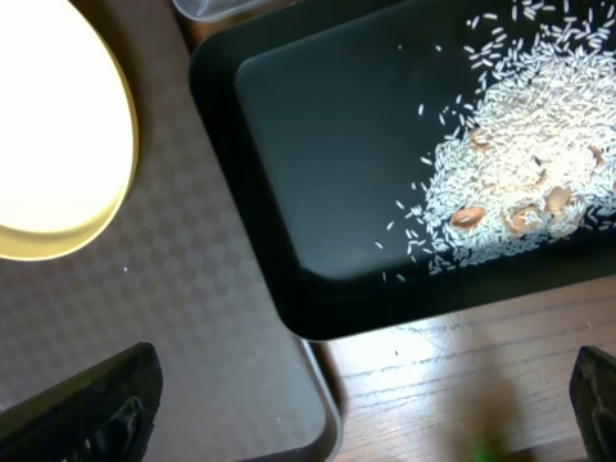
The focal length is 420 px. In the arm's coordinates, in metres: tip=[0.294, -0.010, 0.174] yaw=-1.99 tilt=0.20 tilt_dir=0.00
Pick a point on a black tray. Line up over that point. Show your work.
Black tray: pixel (308, 85)
Where the gripper would land: (385, 214)
Error right in the picture ≈ -0.049 m
Error up in the picture ≈ 0.080 m
Picture right, in the arm's axes = (cos(yaw), sin(yaw)) = (cos(-1.99), sin(-1.99)) = (-0.407, -0.913)
Picture up, in the arm's axes = (-sin(yaw), cos(yaw)) = (0.913, -0.407)
Move = error right · picture right + error up · picture up = -0.049 · (-0.407, -0.913) + 0.080 · (0.913, -0.407) = (0.093, 0.012) m
Target = tip + move = (0.294, -0.010) + (0.093, 0.012) = (0.387, 0.002) m
Distance to move = √(0.093² + 0.012²) = 0.094 m
Lined up before moving (within 0.02 m)? 0.094 ≥ 0.02, so no
